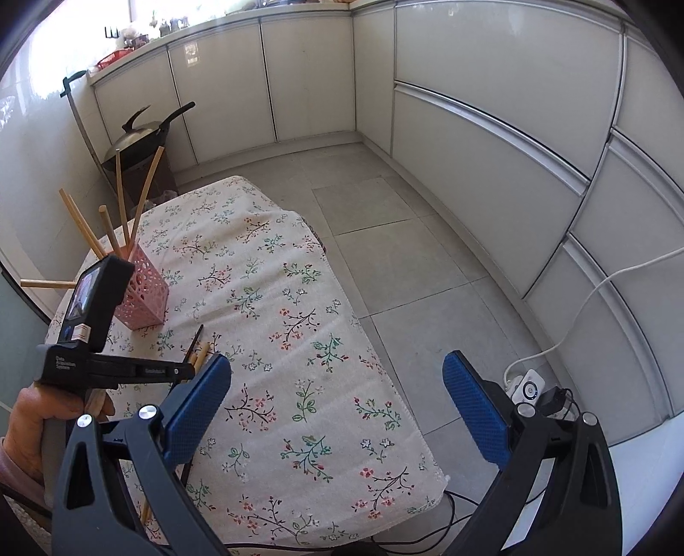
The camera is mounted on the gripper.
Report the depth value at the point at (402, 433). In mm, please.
Around 218 mm
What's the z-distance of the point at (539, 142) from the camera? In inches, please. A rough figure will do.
Around 13 in
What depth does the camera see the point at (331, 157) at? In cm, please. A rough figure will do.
Around 118 cm
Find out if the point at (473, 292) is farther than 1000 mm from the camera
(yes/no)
No
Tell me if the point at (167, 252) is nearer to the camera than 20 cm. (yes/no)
No
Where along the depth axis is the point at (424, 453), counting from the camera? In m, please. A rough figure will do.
Around 0.20 m
